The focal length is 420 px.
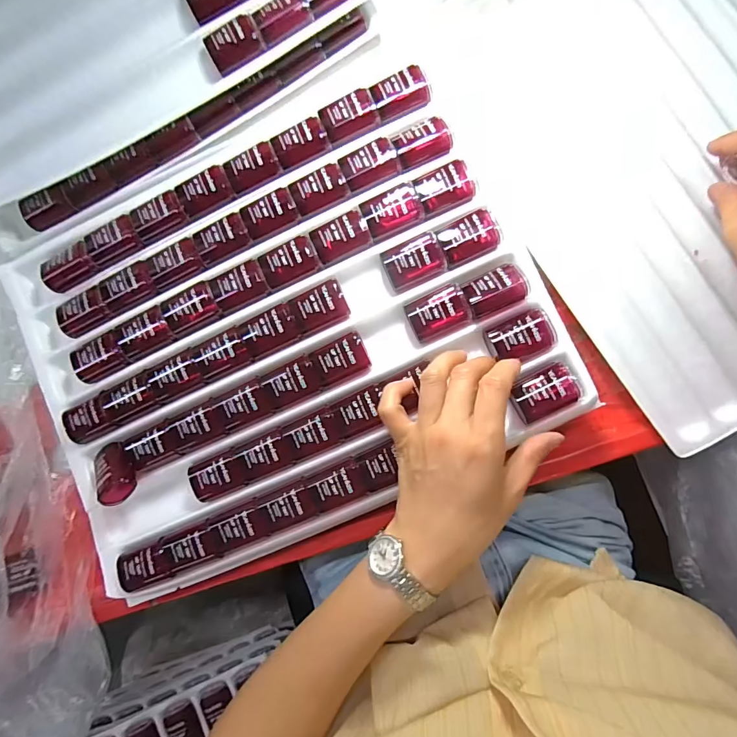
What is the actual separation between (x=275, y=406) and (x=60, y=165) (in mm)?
364

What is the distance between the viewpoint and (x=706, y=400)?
0.983ft

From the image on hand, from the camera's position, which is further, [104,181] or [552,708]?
[104,181]

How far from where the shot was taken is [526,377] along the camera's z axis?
0.956 ft

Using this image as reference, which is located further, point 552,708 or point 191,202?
point 191,202

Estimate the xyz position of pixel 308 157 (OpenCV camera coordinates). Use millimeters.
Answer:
(-46, -163, 337)

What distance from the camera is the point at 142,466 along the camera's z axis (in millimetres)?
329

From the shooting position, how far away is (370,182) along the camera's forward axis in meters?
0.327

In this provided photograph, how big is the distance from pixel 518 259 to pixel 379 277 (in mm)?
103

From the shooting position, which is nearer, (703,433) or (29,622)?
(703,433)

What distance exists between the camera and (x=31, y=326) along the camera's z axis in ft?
1.200

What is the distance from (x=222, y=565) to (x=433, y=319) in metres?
0.252

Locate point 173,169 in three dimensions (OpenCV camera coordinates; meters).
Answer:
(-0.166, -0.168, 0.371)

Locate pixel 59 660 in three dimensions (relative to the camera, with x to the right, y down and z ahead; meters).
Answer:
(-0.272, 0.258, 0.357)

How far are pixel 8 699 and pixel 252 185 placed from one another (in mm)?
439

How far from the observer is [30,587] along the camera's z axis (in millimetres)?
362

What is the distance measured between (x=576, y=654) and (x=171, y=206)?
428mm

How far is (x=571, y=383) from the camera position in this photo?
284 millimetres

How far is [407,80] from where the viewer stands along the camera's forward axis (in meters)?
0.323

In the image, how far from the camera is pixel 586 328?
1.042 ft

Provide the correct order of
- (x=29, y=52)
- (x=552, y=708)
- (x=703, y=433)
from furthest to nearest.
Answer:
(x=29, y=52), (x=703, y=433), (x=552, y=708)

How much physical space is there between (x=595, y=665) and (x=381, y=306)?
0.272 meters

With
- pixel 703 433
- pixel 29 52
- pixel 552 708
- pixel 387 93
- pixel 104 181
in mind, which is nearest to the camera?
pixel 552 708
